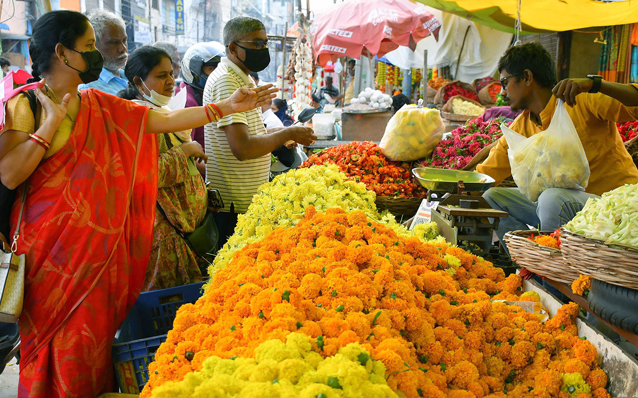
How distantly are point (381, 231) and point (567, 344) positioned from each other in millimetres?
814

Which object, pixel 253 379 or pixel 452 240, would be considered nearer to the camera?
pixel 253 379

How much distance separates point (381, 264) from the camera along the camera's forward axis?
68.8 inches

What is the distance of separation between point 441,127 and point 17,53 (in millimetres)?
13914

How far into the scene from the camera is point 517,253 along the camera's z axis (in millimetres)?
2033

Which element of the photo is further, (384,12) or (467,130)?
(384,12)

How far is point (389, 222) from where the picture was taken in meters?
2.72

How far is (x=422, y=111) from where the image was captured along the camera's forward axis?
405 cm

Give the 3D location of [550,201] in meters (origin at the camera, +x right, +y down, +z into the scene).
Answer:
(1.24, 0.02, 2.56)

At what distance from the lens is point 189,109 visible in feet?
7.64

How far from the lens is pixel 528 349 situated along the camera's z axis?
165 centimetres

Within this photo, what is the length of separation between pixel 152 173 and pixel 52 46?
72 cm

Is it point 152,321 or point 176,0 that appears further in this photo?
point 176,0

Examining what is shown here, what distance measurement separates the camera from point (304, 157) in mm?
4836

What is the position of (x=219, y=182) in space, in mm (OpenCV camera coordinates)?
(-677, -110, 3248)

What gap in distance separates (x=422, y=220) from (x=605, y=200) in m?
1.30

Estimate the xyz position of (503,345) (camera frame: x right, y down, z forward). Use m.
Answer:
(0.64, 0.51, 1.67)

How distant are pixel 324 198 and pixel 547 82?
163 centimetres

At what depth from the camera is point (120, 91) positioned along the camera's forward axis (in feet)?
10.2

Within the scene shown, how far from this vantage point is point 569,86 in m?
2.41

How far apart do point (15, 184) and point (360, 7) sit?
849 centimetres

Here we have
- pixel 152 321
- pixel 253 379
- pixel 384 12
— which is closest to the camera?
pixel 253 379

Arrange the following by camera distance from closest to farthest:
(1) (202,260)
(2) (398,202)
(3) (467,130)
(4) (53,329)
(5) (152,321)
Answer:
(4) (53,329), (5) (152,321), (1) (202,260), (2) (398,202), (3) (467,130)
